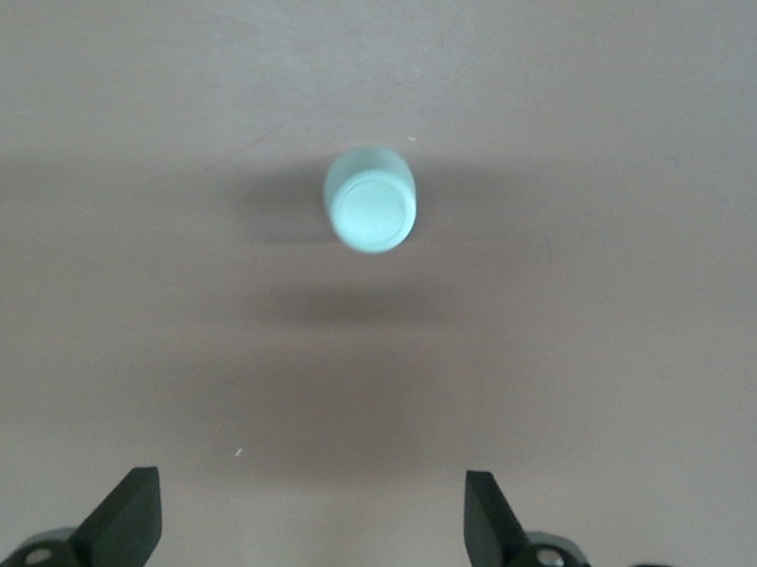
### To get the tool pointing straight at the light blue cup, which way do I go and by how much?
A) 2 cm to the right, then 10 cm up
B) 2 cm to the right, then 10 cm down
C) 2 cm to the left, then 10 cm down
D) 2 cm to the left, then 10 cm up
A

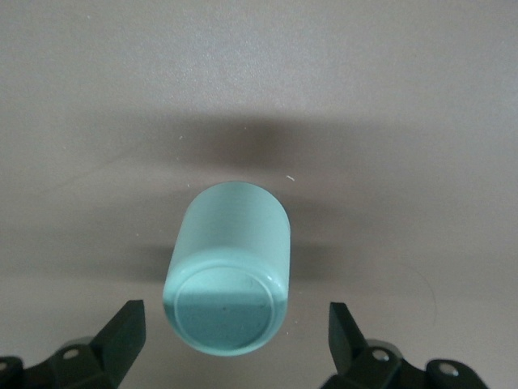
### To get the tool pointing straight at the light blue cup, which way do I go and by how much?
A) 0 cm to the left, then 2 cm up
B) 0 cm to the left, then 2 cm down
A

